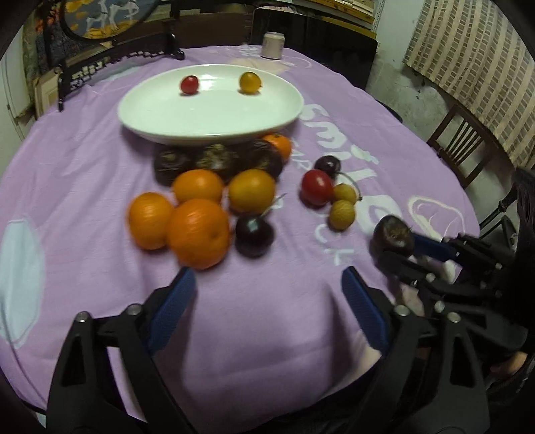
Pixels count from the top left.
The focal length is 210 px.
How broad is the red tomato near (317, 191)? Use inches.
1.1 in
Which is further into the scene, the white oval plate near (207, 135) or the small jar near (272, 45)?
the small jar
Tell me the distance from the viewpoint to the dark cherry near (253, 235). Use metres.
0.133 m
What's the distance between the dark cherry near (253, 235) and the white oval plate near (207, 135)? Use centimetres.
9.9 cm
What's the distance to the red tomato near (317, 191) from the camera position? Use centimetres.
17.4 cm
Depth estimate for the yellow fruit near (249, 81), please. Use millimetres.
274 mm
